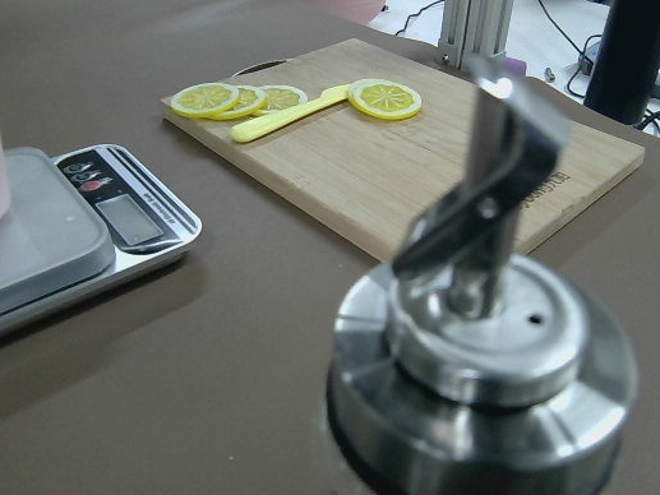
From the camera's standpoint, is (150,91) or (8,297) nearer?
(8,297)

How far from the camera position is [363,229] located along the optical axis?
37.1cm

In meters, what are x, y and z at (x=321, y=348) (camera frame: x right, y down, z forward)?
(-0.005, 0.053, 0.313)

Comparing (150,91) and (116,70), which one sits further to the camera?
(116,70)

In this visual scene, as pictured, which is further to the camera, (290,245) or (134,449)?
(290,245)

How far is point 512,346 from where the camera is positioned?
0.153 metres

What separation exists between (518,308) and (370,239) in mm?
208

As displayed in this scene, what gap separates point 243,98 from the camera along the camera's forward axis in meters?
0.496

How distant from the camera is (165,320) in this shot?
0.330 meters

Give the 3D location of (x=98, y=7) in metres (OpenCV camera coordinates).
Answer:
(-0.302, -0.315, 0.773)

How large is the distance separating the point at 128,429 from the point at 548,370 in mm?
202

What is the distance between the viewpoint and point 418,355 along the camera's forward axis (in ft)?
0.509

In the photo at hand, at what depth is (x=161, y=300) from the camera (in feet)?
1.124

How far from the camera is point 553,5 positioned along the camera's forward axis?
1.136 metres

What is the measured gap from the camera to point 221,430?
27.5 cm

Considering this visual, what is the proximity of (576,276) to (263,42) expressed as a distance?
0.462 meters

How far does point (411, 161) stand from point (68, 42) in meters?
0.460

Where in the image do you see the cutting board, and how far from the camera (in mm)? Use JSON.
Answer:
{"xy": [452, 157], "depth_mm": 437}
